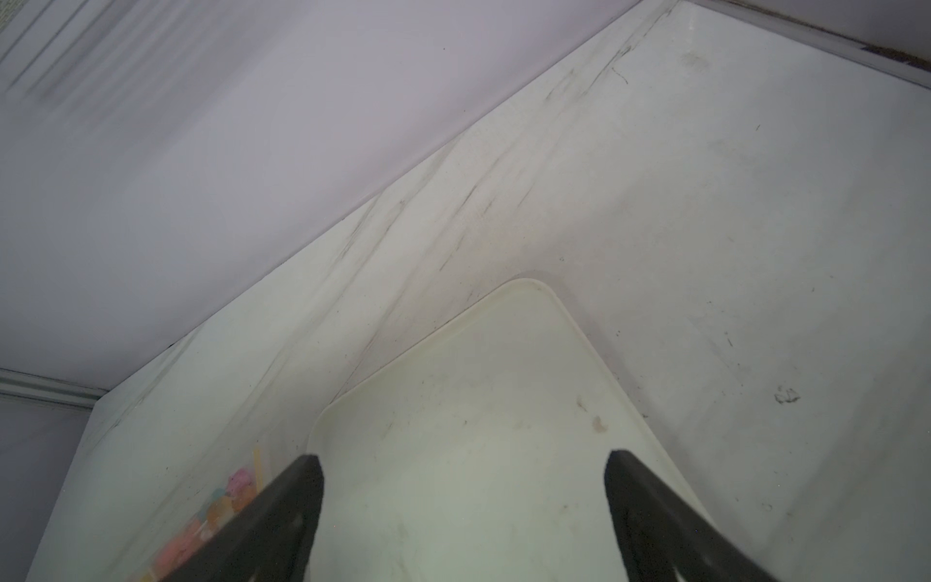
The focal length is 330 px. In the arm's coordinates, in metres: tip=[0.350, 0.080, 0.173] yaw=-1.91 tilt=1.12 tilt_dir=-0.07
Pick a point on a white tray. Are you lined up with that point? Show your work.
White tray: at (463, 447)
Going straight down, the gripper lands at: (576, 497)
Gap right in the image ≈ -0.080 m
Gap up in the image ≈ 0.032 m
Image right, in the arm's axes = (cos(yaw), sin(yaw)) = (cos(-1.91), sin(-1.91)) = (-0.333, -0.943)
Image up, in the arm's axes = (-sin(yaw), cos(yaw)) = (0.943, -0.333)
Move = gap right × image right + gap up × image up = -0.080 × (-0.333, -0.943) + 0.032 × (0.943, -0.333) = (0.057, 0.065) m
Target = tip + move = (0.350, 0.080) + (0.057, 0.065) = (0.407, 0.145) m
Distance to move = √(0.057² + 0.065²) = 0.086 m
Lined up (within 0.02 m)? 0.086 ≥ 0.02, so no
